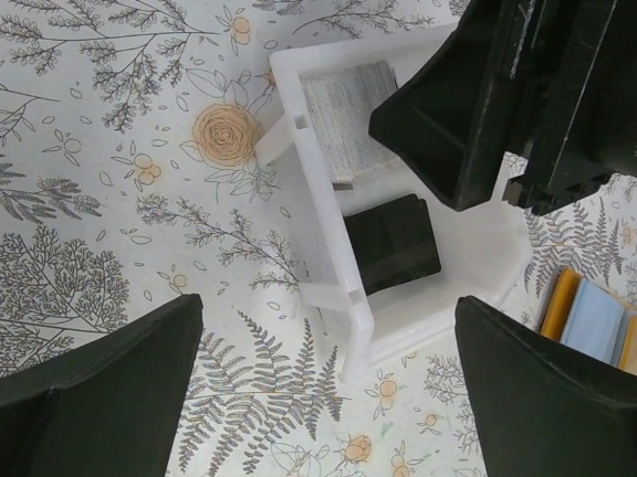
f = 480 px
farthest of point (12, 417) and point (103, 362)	point (103, 362)
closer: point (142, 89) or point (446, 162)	point (446, 162)
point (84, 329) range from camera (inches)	10
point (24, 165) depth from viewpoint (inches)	10
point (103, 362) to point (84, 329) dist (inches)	8
